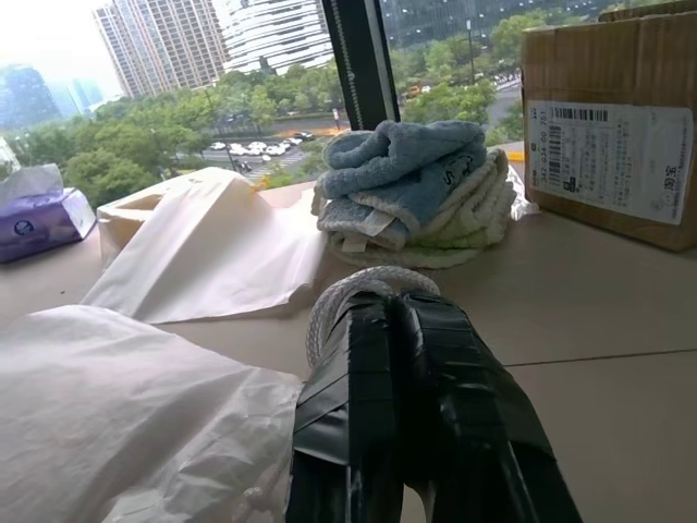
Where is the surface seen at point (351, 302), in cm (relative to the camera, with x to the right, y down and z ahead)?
(0.1, 0.8, 8.6)

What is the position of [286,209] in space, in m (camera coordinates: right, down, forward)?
(-0.059, -0.054, 0.435)

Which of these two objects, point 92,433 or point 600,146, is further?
point 600,146

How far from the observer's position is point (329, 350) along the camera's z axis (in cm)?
7.3

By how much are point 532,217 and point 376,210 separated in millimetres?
134

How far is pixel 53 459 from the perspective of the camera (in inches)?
5.80

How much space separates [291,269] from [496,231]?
155mm

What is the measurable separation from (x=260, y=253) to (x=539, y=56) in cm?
26.4

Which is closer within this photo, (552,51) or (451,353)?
(451,353)

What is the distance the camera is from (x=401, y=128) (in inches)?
11.92

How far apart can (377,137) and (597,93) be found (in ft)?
0.492

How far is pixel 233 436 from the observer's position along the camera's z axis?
142 millimetres

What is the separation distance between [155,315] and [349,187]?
7.26 inches

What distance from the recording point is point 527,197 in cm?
36.9

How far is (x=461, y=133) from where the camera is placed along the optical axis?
300 millimetres

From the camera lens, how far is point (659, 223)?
274mm

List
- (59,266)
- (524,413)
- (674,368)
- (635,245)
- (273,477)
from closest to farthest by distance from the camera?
(524,413), (273,477), (674,368), (635,245), (59,266)

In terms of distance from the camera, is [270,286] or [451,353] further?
[270,286]

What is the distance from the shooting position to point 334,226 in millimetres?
329

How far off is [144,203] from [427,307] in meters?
0.473

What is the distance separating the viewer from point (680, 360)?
0.652ft

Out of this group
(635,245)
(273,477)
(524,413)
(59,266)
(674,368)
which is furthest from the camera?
(59,266)

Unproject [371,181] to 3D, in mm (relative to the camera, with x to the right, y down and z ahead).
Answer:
(20, -61, 322)
